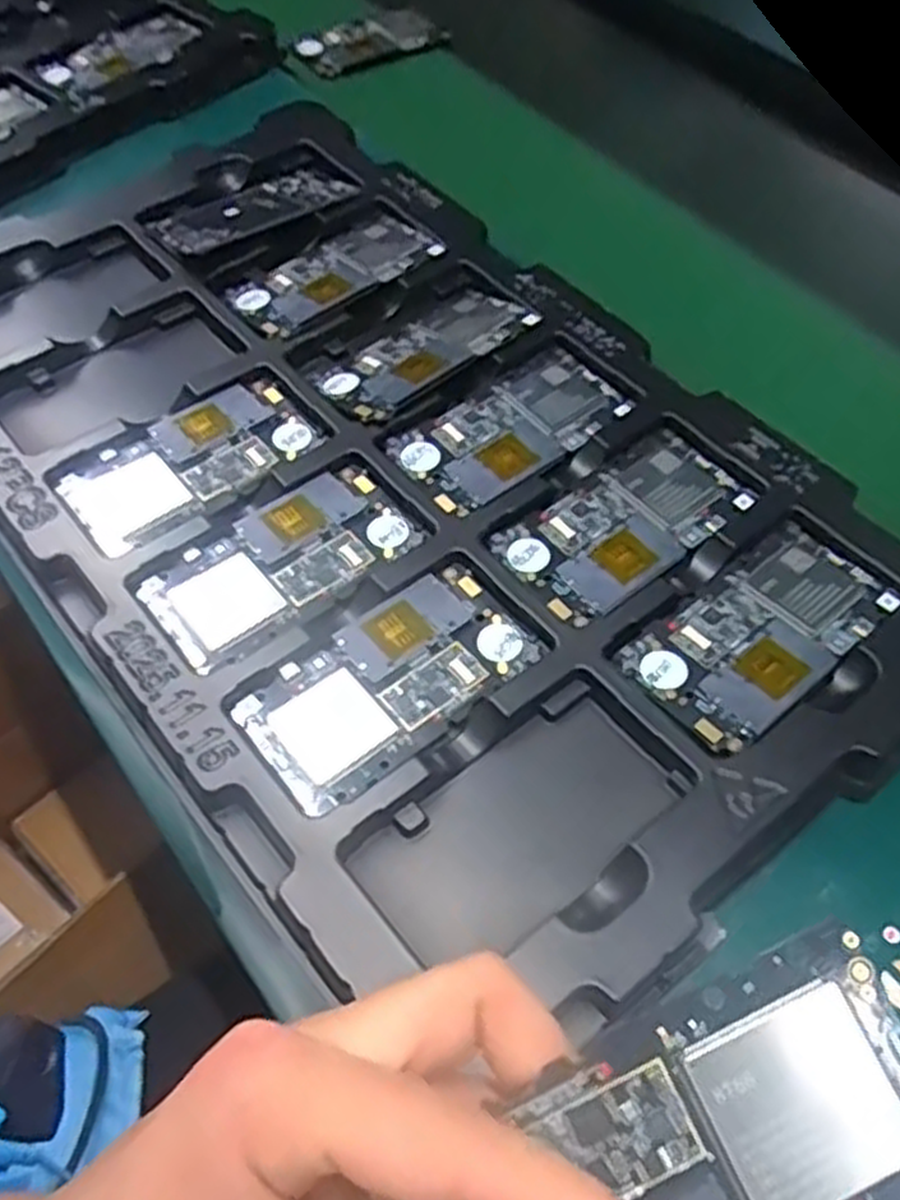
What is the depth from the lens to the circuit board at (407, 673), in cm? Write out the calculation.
Edges: (268, 766), (495, 596)
Physical size parallel to the image plane: about 12.4 cm
Apparent size = sqrt((495 - 268)^2 + (766 - 596)^2) = 284 px
Focal length: about 900 px
Distance = focal length * physical size / apparent size = 900 * 12.4 / 284 = 39.3 cm
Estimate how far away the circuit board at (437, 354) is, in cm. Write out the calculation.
Edges: (332, 402), (526, 307)
Physical size parallel to the image plane: about 12.1 cm
Apparent size = sqrt((526 - 332)^2 + (402 - 307)^2) = 216 px
Distance = focal length * physical size / apparent size = 900 * 12.1 / 216 = 50.4 cm
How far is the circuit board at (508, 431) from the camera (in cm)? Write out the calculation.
Edges: (417, 483), (603, 377)
Physical size parallel to the image plane: about 11.3 cm
Apparent size = sqrt((603 - 417)^2 + (483 - 377)^2) = 214 px
Distance = focal length * physical size / apparent size = 900 * 11.3 / 214 = 47.5 cm
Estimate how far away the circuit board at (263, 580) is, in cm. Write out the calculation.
Edges: (163, 632), (387, 494)
Physical size parallel to the image plane: about 12.5 cm
Apparent size = sqrt((387 - 163)^2 + (632 - 494)^2) = 263 px
Distance = focal length * physical size / apparent size = 900 * 12.5 / 263 = 42.8 cm
